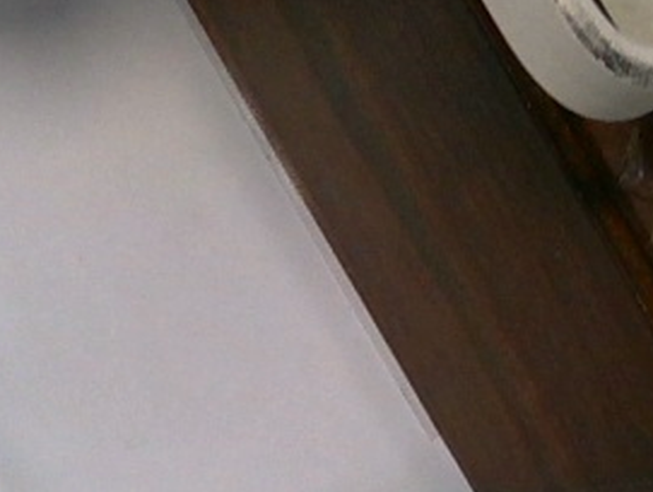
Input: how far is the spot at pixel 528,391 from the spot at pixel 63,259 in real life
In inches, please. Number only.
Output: 5.3
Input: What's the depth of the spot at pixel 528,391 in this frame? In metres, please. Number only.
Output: 0.241
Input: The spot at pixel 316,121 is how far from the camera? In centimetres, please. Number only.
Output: 27.6
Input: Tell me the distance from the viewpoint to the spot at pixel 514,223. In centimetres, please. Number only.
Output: 21.9
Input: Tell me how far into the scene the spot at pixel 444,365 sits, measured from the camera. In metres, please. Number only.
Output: 0.273
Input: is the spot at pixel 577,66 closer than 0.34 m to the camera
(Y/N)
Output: Y
